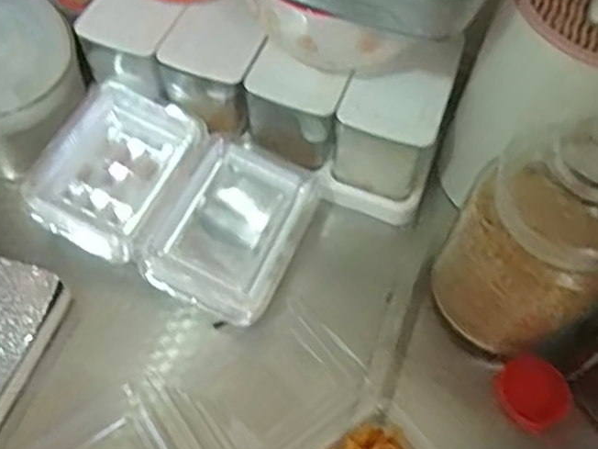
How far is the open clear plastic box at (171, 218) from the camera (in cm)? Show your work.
Edge pixels: (51, 140), (290, 263)
True span ≈ 19.2 cm
Apparent span = √((290 - 51)² + (263 - 140)²) = 269 px
Focal length ≈ 660 px
Distance from the camera = focal length · true span / apparent span = 660 · 19.2 / 269 = 47.1 cm
